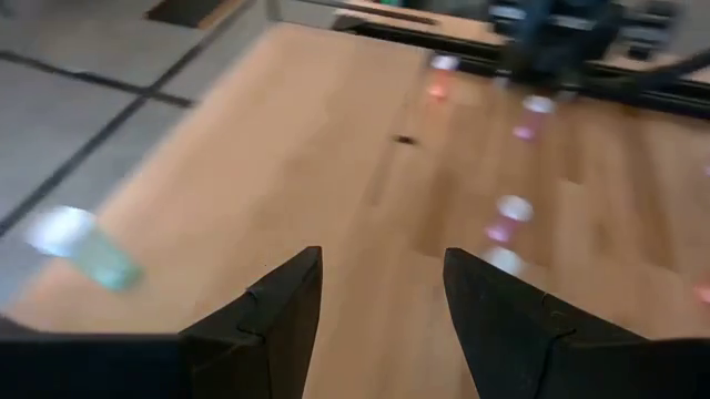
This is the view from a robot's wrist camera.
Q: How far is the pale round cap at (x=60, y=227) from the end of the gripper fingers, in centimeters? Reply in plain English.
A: About 19.4 centimetres straight-line.
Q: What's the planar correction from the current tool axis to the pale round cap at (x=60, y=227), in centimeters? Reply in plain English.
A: It's 17.4 centimetres left and 2.4 centimetres down in the gripper's frame.
